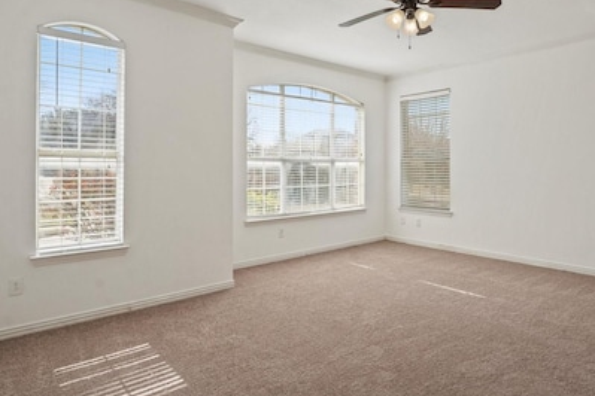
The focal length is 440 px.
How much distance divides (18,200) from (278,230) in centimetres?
302

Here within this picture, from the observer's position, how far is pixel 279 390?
8.42ft

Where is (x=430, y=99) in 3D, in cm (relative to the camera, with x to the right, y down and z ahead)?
(201, -150, 645)

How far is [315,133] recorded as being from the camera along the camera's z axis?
6200mm

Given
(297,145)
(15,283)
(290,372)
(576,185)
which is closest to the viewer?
(290,372)

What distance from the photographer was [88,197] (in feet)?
12.4

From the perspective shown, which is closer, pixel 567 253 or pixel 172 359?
pixel 172 359

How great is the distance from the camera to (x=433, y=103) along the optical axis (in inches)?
253

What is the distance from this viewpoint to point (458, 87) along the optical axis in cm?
601

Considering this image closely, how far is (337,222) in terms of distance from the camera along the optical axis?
6.51 m

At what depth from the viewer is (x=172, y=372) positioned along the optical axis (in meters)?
2.84

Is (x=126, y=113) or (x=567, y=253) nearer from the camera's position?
(x=126, y=113)

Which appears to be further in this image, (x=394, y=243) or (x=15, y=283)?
(x=394, y=243)

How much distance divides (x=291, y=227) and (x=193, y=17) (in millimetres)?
2895

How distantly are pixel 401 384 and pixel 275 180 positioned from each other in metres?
3.58

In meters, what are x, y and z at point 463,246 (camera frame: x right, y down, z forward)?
(2.32, 0.67, 6.08)

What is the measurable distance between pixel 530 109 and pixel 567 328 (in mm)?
2951

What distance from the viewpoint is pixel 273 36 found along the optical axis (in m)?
5.01

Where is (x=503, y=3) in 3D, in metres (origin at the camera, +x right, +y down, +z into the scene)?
(1.85, -1.74, 3.71)

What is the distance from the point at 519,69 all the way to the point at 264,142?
11.0 feet

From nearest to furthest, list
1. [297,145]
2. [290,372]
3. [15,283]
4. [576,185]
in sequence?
[290,372]
[15,283]
[576,185]
[297,145]

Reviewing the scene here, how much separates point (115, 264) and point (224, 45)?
229cm

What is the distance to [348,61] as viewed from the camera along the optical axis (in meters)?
6.07
